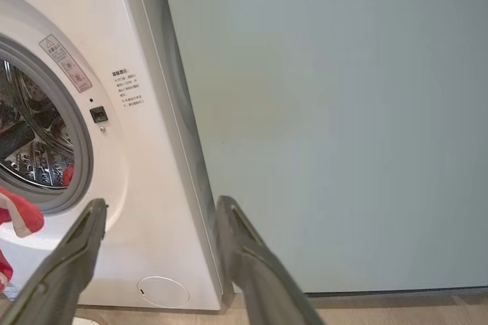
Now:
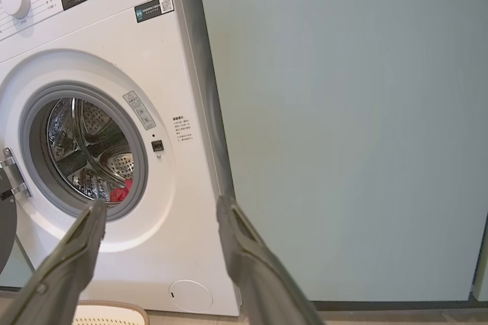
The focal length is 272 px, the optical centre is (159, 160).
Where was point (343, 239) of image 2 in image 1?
[347, 224]
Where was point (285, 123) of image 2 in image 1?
[276, 73]
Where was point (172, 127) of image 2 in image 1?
[113, 86]
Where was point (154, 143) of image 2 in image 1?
[94, 111]
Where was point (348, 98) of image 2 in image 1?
[371, 29]
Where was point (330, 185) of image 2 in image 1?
[336, 158]
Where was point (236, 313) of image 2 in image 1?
[217, 307]
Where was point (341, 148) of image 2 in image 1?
[355, 106]
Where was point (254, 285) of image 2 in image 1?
on the gripper
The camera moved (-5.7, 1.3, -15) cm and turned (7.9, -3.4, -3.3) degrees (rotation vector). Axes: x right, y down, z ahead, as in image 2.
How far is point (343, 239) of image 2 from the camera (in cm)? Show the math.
In image 1: (347, 224)
Lens distortion: small
Without the rotation = (347, 224) rotated by (-7.9, 3.4, 3.3) degrees = (376, 282)
Disparity in y = 282 - 239 = 43 px
Pixels from centre = 282 - 160 = 122 px
Depth = (focal length * move down - pixels from centre * move ahead) / disparity = (272 * 1.3 - 122 * (-15)) / 43 = (353.6 - (-1830)) / 43 = 2183.6 / 43 = 50.8 cm
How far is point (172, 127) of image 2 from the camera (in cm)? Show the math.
In image 1: (113, 86)
Lens distortion: small
Without the rotation = (113, 86) rotated by (-7.9, 3.4, 3.3) degrees = (134, 124)
Disparity in x = 134 - 172 = -38 px
Pixels from centre = 134 - 159 = -25 px
Depth = (focal length * move right - pixels from centre * move ahead) / disparity = (272 * (-5.7) - (-25) * (-15)) / (-38) = (-1550.4 - 375) / (-38) = -1925.4 / (-38) = 50.7 cm
